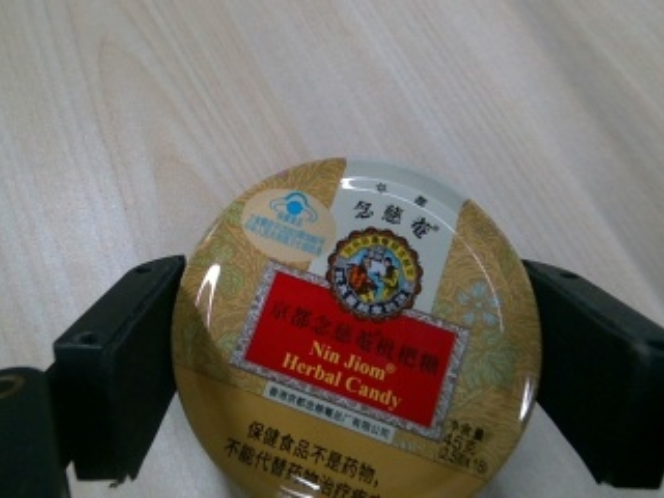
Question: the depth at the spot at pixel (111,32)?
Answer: 13.2 centimetres

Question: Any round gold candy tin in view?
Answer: Yes

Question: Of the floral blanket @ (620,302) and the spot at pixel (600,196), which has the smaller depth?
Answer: Not visible

